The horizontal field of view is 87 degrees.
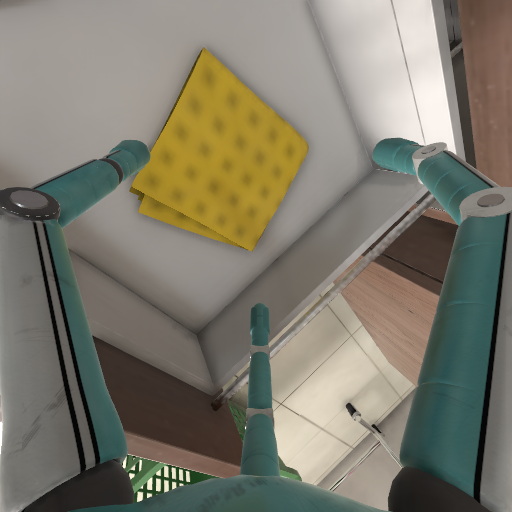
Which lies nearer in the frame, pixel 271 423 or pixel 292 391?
pixel 271 423

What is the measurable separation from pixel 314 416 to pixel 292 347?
0.500 meters

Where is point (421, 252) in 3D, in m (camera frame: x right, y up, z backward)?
(0.237, 0.005, -0.382)

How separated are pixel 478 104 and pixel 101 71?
0.294 m

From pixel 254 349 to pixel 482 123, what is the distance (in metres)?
0.224

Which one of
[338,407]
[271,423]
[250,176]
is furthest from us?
[338,407]

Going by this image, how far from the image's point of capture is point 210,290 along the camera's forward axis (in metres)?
0.361

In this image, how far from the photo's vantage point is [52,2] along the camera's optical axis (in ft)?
0.669

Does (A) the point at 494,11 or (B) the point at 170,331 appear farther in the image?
(B) the point at 170,331

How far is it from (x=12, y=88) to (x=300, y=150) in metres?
0.271

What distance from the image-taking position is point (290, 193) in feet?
1.158

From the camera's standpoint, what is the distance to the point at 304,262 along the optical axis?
0.349m

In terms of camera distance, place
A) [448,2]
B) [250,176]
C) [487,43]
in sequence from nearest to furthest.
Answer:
1. [487,43]
2. [250,176]
3. [448,2]

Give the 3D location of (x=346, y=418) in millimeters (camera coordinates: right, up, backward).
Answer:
(466, -837, -1372)

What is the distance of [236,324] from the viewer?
347 mm

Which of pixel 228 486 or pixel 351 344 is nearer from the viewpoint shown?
pixel 228 486

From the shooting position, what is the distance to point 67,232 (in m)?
0.267

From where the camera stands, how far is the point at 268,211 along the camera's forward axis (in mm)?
334

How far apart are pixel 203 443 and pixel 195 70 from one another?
0.336m

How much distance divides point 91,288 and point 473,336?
0.927 feet

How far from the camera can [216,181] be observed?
296 millimetres

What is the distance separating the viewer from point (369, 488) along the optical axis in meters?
1.411

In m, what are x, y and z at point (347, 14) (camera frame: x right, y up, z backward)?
(0.087, 0.229, -0.252)
